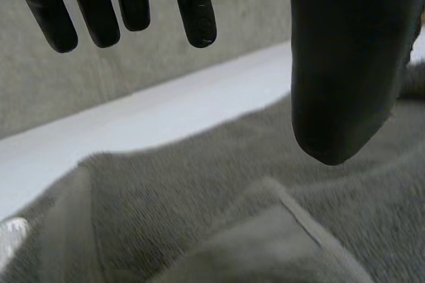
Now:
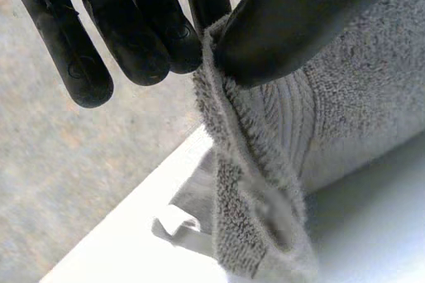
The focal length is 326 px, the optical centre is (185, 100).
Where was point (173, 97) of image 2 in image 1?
[40, 82]
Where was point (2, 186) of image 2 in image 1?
out of view
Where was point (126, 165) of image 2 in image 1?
out of view
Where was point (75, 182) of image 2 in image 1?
out of view
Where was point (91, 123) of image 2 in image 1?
out of view
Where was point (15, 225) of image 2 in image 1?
out of view
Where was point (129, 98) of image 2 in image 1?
out of view
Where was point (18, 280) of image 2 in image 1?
out of view
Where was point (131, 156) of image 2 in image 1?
out of view
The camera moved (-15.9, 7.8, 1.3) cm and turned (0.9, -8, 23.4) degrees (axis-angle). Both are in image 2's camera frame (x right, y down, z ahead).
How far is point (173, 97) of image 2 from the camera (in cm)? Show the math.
In image 1: (40, 82)
Lens distortion: small
With the camera's turn undone = (40, 82) rotated by (-0.9, 8, -23.4) degrees = (96, 135)
Disparity in x = 96 - 173 = -77 px
Pixels from centre = 96 - 185 = -89 px
Depth = (focal length × move right - pixels from centre × move ahead) / disparity = (326 × (-15.9) - (-89) × 1.3) / (-77) = (-5183.4 - (-115.7)) / (-77) = -5067.7 / (-77) = 65.8 cm
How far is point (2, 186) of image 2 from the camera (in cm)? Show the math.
In image 1: out of view, so can't triangulate
Depth ≈ 53.1 cm
